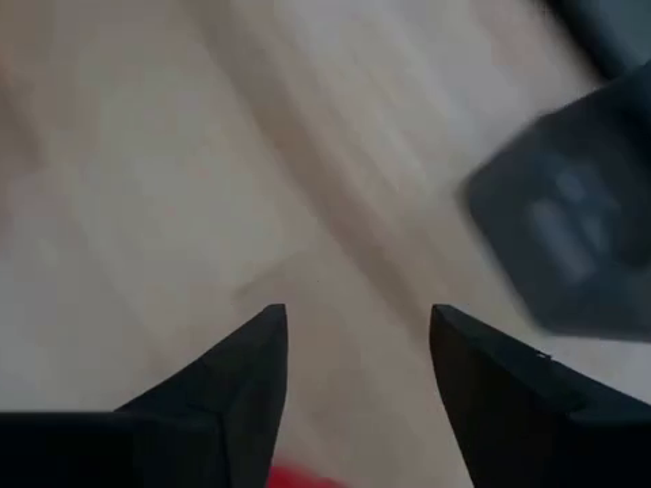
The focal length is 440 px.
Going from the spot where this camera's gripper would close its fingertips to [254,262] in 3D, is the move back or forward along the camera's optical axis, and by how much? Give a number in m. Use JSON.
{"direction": "forward", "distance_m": 0.134}

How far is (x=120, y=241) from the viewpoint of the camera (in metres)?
0.225

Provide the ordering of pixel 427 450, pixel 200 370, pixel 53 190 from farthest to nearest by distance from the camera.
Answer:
pixel 427 450
pixel 53 190
pixel 200 370

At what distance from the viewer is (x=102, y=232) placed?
0.224 m

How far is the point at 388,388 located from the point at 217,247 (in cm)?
12.3

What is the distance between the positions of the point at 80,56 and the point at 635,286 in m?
0.380

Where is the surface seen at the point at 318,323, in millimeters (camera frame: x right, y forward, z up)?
(-4, 245, -44)

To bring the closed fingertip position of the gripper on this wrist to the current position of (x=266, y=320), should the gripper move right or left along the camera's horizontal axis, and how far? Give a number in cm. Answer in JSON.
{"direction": "left", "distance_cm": 2.2}

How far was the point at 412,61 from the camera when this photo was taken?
0.311 m

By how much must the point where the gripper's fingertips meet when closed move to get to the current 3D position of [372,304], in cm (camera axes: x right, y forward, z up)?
(1.8, 14.7, -1.6)

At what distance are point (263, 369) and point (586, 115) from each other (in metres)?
0.359

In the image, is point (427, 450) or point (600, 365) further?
point (600, 365)

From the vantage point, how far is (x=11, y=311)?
0.670ft

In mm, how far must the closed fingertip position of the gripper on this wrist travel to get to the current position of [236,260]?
144

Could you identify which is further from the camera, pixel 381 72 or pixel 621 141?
pixel 621 141

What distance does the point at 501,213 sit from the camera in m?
0.263

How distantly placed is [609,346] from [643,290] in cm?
4.3

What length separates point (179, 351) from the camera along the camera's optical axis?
22.1 cm

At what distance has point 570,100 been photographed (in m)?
0.345

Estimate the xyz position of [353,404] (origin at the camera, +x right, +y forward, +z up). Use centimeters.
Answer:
(1.5, 23.9, -8.7)

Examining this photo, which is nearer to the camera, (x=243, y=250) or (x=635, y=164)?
(x=243, y=250)

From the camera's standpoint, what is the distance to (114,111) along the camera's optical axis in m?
0.242

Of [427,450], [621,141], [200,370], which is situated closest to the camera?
[200,370]

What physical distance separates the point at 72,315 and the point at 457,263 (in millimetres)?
218

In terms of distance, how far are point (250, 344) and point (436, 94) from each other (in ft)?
0.902

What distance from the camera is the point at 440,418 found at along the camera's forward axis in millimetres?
251

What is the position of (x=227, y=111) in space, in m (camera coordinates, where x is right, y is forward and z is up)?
(-0.058, 0.261, 0.078)
